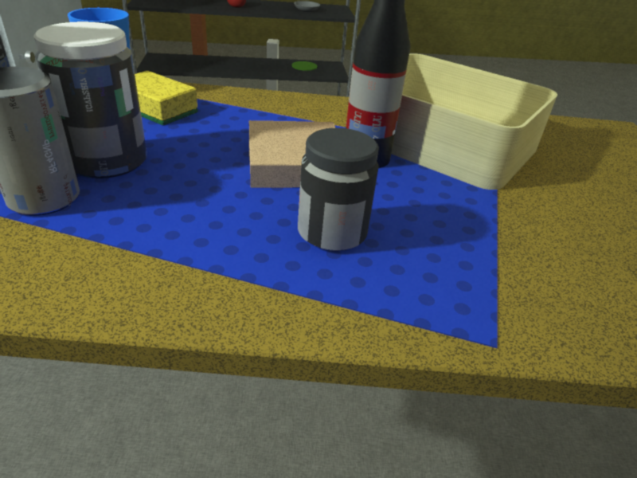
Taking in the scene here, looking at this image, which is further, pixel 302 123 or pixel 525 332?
pixel 302 123

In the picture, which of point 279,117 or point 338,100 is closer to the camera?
point 279,117

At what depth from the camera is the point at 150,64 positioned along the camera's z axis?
1599mm

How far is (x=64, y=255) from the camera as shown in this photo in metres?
0.422

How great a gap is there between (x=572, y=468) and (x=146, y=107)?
126.2 centimetres

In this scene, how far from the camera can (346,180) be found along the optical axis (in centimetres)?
40.1

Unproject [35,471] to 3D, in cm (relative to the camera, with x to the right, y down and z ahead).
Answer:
(-64.1, 52.6, 109.5)

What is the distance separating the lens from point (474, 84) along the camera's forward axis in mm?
689

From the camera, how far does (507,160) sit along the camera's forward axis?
1.791ft

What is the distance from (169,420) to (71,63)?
3.283ft

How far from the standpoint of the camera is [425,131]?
578mm

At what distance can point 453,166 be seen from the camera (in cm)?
57.6

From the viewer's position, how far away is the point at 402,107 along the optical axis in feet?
1.911

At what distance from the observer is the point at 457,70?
69.5cm

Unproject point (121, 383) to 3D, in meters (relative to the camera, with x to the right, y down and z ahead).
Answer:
(-0.527, 0.386, 1.293)

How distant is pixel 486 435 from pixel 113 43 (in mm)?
1226

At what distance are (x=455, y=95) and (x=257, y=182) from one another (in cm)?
35.9

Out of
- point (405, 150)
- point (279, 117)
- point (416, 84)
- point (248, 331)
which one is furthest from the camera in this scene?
point (416, 84)

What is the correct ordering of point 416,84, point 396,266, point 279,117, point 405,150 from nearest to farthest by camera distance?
1. point 396,266
2. point 405,150
3. point 279,117
4. point 416,84

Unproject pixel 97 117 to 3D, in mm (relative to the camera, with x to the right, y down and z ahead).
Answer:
(-219, -120, 479)

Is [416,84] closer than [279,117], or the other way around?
[279,117]

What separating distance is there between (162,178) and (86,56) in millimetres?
139

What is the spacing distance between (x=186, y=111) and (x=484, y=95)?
41.9 centimetres
